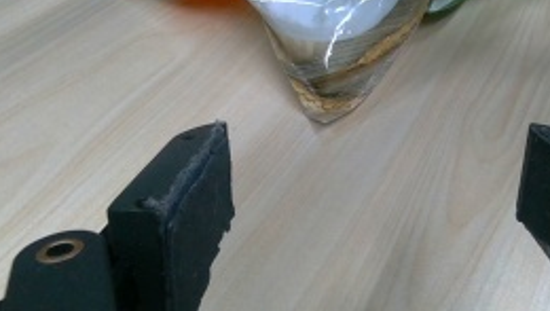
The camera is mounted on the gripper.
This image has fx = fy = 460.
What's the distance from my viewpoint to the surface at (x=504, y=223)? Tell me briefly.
Roughly 0.176 m from the viewpoint.
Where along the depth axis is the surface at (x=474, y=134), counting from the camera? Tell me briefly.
It's 0.203 m away.
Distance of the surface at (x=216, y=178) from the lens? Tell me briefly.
I'd estimate 0.094 m.
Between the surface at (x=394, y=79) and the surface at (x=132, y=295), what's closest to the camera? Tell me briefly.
That would be the surface at (x=132, y=295).
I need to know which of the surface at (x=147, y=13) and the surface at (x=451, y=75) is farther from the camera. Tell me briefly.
The surface at (x=147, y=13) is more distant.
